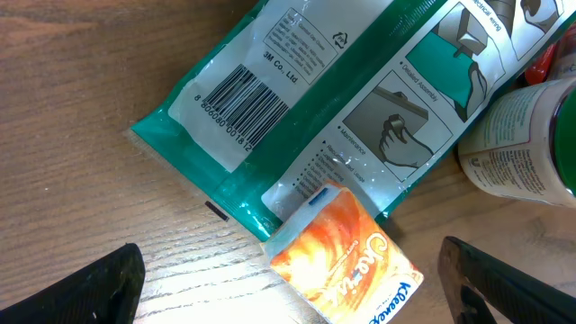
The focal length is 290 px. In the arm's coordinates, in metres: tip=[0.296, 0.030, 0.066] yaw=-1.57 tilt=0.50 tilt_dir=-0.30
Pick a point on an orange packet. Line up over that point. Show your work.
Orange packet: pixel (337, 257)
Going straight down, the gripper lands at: (269, 236)
Offset right in the image ≈ 0.030 m
Offset up in the image ≈ -0.008 m
Image right, in the arm's axes = (cos(yaw), sin(yaw)) = (cos(-1.57), sin(-1.57)) = (0.001, -1.000)
Image up, in the arm's axes = (-sin(yaw), cos(yaw)) = (1.000, 0.001)
Move = offset right × image right + offset up × image up = 0.030 × (0.001, -1.000) + (-0.008) × (1.000, 0.001) = (-0.008, -0.030) m
Goal = tip + move = (0.296, 0.030) + (-0.008, -0.030) = (0.288, 0.000) m
Distance to move = √((-0.008)² + (-0.030)²) = 0.031 m
Lined up before moving (within 0.02 m)? 0.031 ≥ 0.02, so no
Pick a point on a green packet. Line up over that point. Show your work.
Green packet: pixel (343, 88)
Going straight down, the gripper lands at: (269, 236)
Offset right in the image ≈ 0.038 m
Offset up in the image ≈ 0.075 m
Image right, in the arm's axes = (cos(yaw), sin(yaw)) = (cos(-1.57), sin(-1.57)) = (0.001, -1.000)
Image up, in the arm's axes = (-sin(yaw), cos(yaw)) = (1.000, 0.001)
Move = offset right × image right + offset up × image up = 0.038 × (0.001, -1.000) + 0.075 × (1.000, 0.001) = (0.075, -0.038) m
Goal = tip + move = (0.296, 0.030) + (0.075, -0.038) = (0.371, -0.008) m
Distance to move = √(0.075² + (-0.038)²) = 0.084 m
Lined up before moving (within 0.02 m)? 0.084 ≥ 0.02, so no
